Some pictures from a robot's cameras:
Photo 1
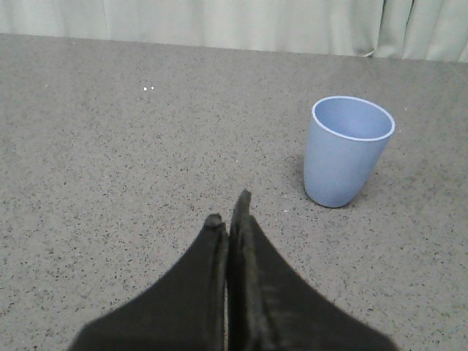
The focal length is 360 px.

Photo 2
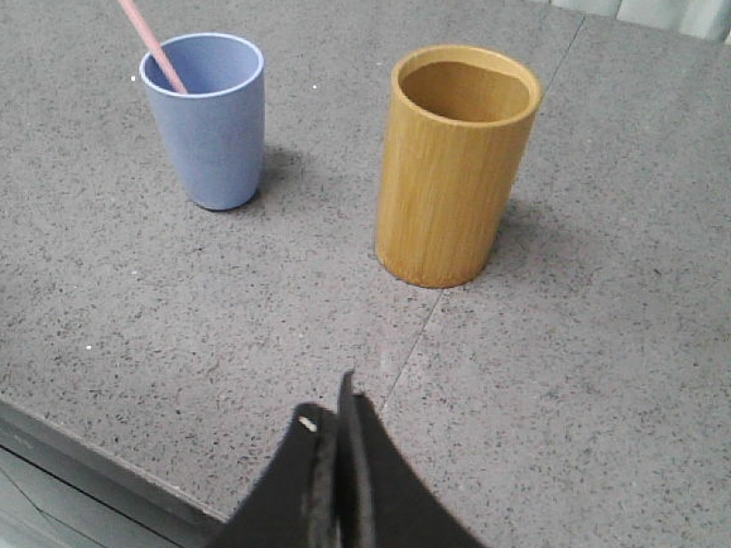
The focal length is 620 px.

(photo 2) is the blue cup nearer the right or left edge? Left.
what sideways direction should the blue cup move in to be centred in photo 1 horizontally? Left.
